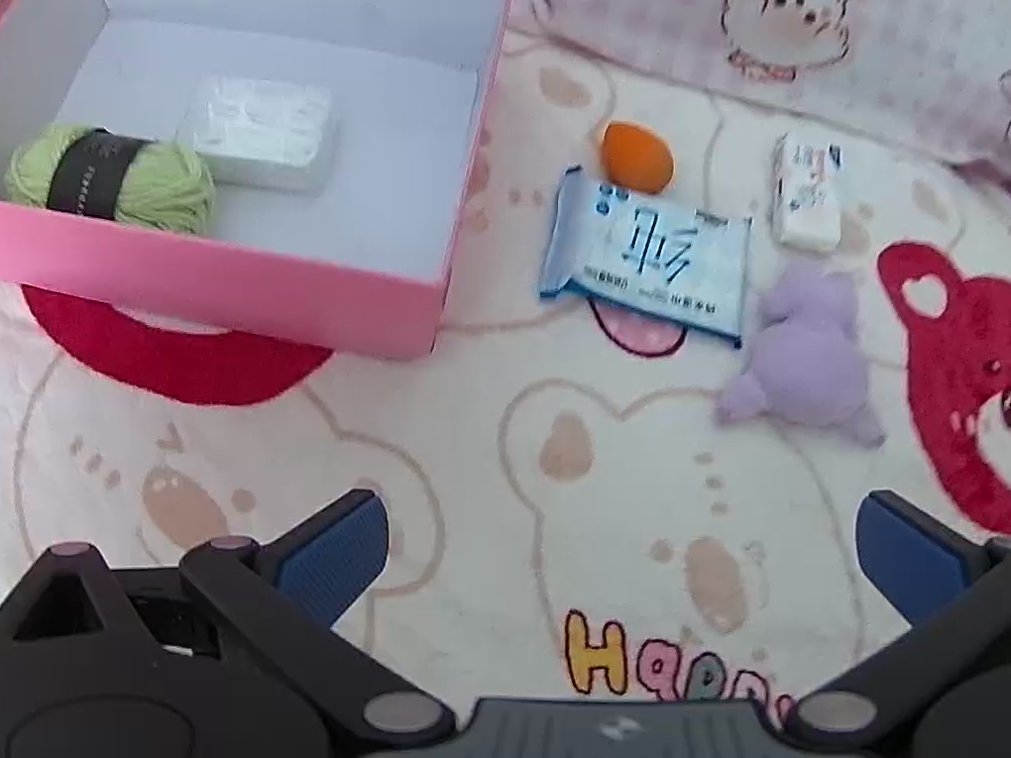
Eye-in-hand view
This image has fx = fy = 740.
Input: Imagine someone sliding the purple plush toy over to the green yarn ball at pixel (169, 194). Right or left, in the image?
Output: left
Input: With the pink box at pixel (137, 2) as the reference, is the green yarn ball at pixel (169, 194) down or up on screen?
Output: down
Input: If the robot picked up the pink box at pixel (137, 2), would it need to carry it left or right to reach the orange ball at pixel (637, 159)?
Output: right
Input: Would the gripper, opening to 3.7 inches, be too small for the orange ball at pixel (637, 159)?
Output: No
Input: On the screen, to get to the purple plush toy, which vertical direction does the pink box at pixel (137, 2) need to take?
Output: down
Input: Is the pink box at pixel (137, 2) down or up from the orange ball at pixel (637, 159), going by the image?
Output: up
